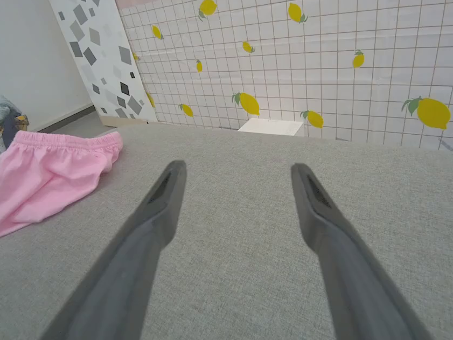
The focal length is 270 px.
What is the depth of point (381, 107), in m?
0.785
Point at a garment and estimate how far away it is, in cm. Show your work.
Position in the image: (45, 178)
Opposite edges: (24, 131), (64, 208)
Size in pixels = sqrt((64 - 24)**2 + (208 - 131)**2) = 87 px
Real size ~ 11.7 cm
Depth = focal length * real size / size in pixels = 270 * 11.7 / 87 = 36.3 cm
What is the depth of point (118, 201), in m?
0.357
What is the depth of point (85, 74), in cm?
151.4
